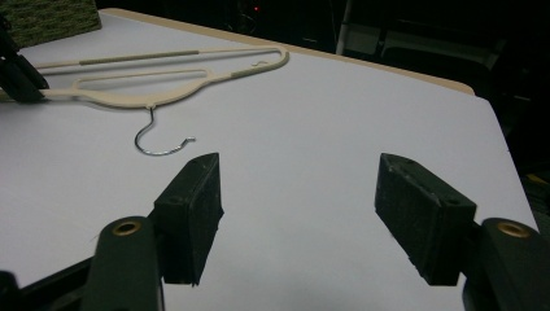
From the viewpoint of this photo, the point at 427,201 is 7 centimeters away.
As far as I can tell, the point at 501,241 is 6 centimeters from the camera.
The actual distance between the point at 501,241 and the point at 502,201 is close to 22 centimeters.
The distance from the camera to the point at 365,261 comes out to 18 centimeters.
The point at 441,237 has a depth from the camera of 7 centimeters.
